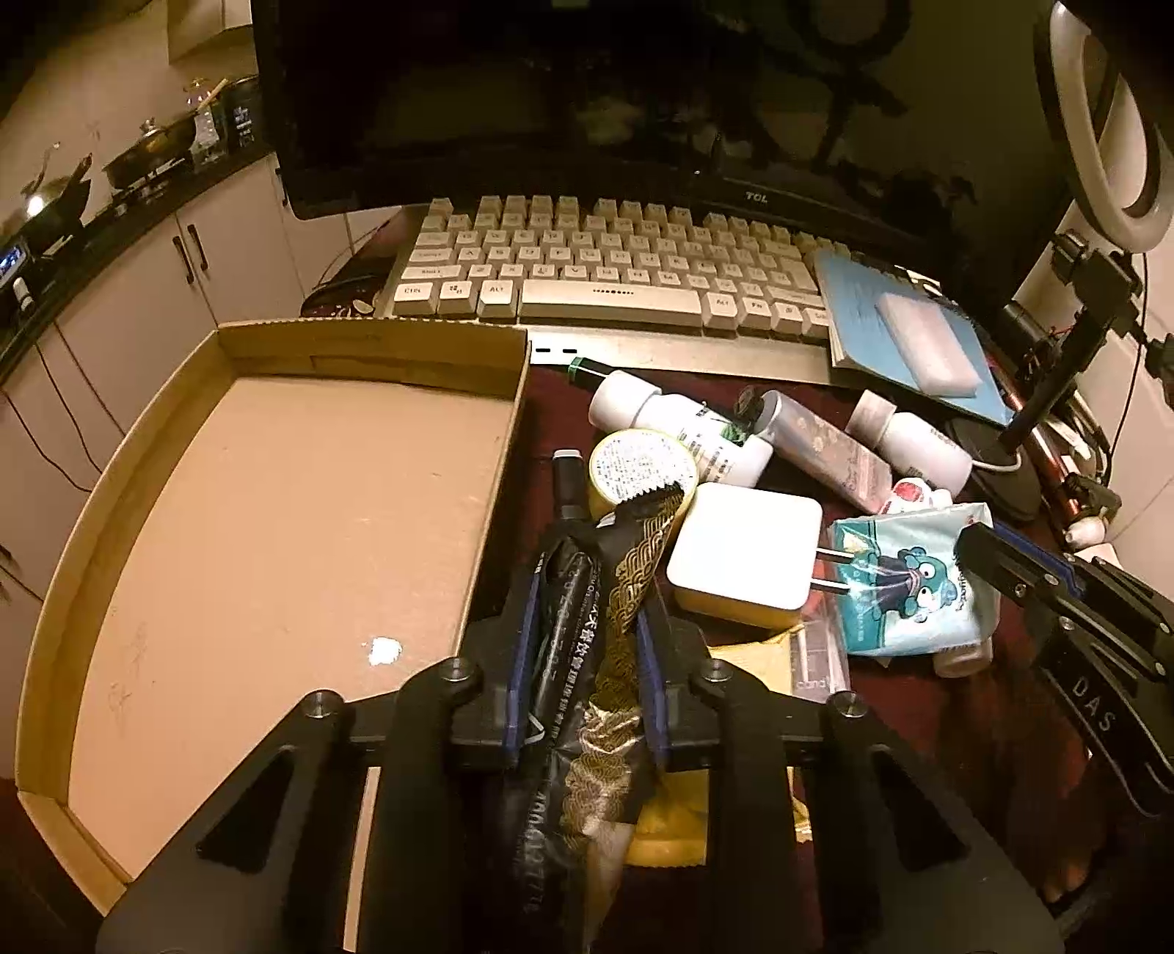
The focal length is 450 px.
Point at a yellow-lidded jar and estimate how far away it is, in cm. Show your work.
Position in the image: (642, 466)
Edge pixels: (588, 474), (698, 475)
Size in the image = √((698 − 588)² + (475 − 474)²) = 110 px
Real size ≈ 4.0 cm
Distance = focal length × real size ÷ size in the image = 450 × 4.0 ÷ 110 = 16.4 cm
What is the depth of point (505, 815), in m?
0.066
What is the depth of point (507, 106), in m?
0.220
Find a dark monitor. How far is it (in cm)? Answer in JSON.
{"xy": [587, 95], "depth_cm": 21.6}
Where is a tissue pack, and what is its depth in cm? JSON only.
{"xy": [910, 580], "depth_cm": 14.5}
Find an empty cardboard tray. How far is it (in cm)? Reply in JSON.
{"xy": [293, 514], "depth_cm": 17.2}
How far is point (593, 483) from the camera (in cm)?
16.0
